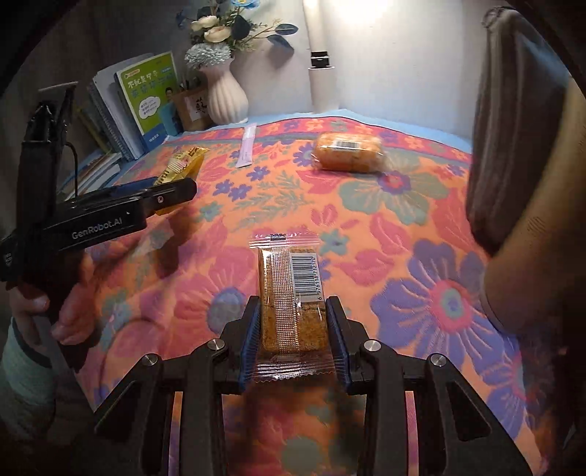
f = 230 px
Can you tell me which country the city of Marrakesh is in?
Marrakesh is in Morocco.
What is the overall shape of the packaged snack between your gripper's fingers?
A rounded rectangle
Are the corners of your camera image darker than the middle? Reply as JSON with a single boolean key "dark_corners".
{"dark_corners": true}
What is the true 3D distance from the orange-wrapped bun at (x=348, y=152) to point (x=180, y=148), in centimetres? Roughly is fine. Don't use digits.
Thirty-five centimetres
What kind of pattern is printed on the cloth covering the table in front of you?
The cloth has a colourful pattern of flowers and leaves.
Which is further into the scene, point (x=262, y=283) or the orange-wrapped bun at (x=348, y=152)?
The orange-wrapped bun at (x=348, y=152)
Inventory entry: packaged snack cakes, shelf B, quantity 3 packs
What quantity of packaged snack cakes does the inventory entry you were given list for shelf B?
The entry lists 3 packs of snack cakes for shelf B.
